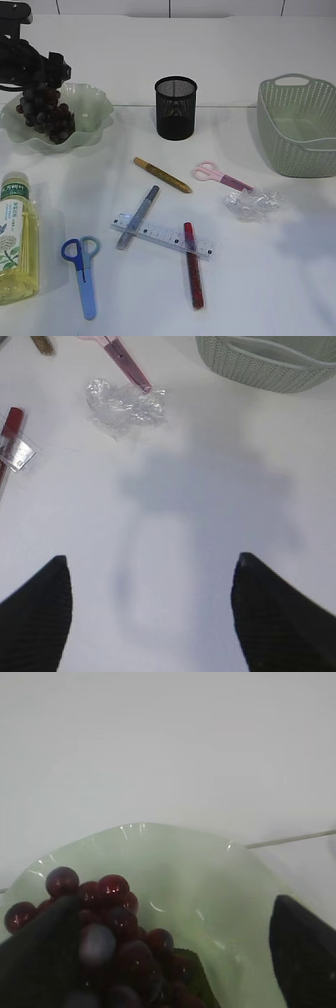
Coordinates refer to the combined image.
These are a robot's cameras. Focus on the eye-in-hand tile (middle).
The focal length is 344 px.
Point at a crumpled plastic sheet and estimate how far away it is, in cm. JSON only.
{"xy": [124, 403], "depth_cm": 37.4}
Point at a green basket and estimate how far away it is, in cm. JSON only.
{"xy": [278, 365], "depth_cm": 29.7}
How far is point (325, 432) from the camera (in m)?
0.364
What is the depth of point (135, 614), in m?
0.342
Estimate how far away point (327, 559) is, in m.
0.345
